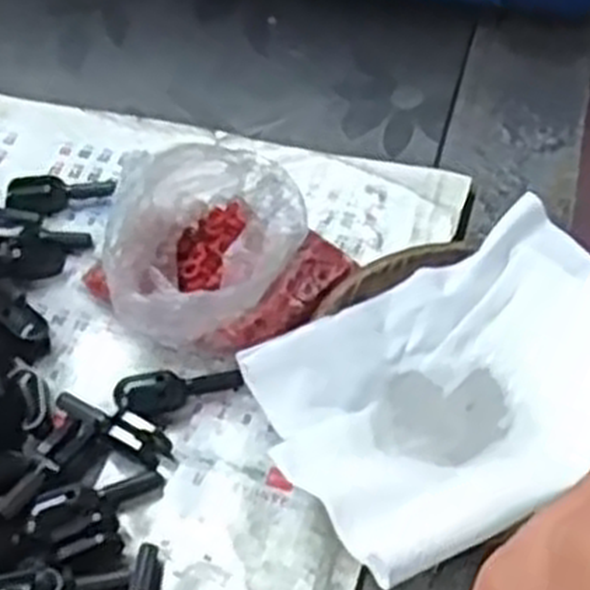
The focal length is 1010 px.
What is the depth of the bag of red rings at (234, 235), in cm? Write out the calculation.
Endpoints: (88, 272), (348, 272)
Actual size: about 9.4 cm
Size in pixels = 348 - 88 = 260 px
Depth = focal length * actual size / size in pixels = 1010 * 9.4 / 260 = 36.5 cm
